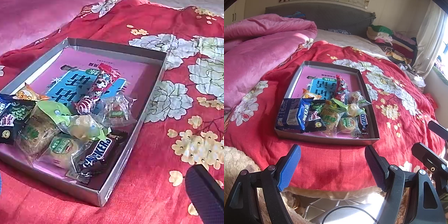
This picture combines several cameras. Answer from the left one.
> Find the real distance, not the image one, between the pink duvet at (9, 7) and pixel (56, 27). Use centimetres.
Looks like 16.1 centimetres.
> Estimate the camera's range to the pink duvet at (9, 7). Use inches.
It's 21.7 inches away.
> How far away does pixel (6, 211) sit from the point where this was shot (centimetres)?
22.2 centimetres.
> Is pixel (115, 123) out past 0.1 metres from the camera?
yes
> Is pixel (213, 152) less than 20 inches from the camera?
yes
